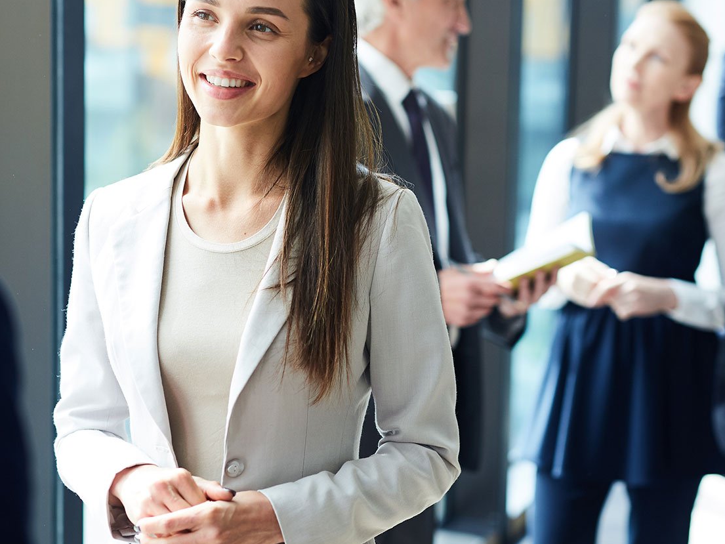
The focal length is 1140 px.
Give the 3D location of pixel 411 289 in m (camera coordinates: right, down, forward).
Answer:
(0.06, 0.02, 1.49)

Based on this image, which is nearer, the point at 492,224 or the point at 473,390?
the point at 473,390

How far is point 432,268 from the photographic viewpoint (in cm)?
153

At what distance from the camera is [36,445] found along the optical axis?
1.92m

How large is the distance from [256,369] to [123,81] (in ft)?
3.03

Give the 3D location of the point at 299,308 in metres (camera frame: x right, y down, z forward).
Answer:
(-0.08, 0.05, 1.43)

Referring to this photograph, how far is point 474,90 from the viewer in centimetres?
417

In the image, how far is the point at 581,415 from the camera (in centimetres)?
292

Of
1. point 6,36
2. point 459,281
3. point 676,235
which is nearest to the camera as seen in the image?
point 6,36

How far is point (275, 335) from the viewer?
1.43 m

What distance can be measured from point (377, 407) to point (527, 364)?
3870mm

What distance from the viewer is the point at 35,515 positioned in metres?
1.96

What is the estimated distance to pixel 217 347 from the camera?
1453 millimetres

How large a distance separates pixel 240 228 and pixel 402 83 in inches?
38.2

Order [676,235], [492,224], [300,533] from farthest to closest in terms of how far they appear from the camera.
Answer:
[492,224] > [676,235] > [300,533]

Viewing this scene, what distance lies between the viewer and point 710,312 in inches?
113

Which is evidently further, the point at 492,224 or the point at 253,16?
the point at 492,224

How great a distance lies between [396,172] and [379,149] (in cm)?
47

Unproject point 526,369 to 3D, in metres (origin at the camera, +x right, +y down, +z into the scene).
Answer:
(0.77, 0.46, 5.34)

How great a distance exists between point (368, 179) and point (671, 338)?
1.63m

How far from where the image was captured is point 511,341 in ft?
8.95

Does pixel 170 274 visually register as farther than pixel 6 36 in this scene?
No

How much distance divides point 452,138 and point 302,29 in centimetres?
118
